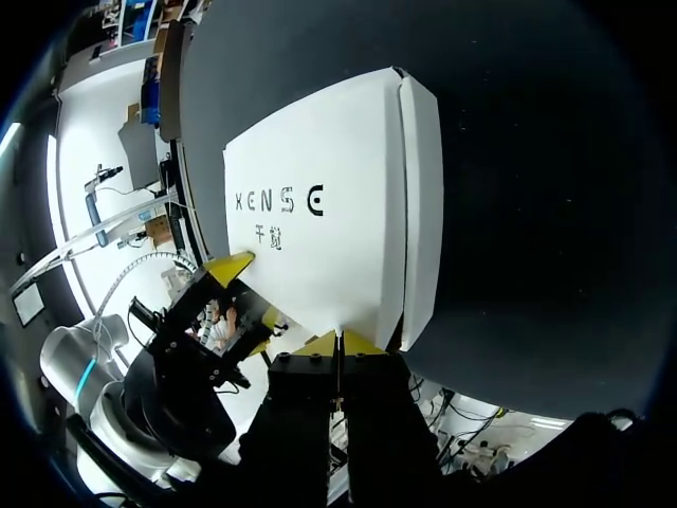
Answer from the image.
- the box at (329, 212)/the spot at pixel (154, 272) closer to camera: the box at (329, 212)
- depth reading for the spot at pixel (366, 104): 6.7 cm
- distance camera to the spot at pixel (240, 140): 14.5 cm
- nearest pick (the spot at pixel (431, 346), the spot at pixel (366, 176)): the spot at pixel (366, 176)
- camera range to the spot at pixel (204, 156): 36.2 cm
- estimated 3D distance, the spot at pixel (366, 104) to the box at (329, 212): 4.6 cm
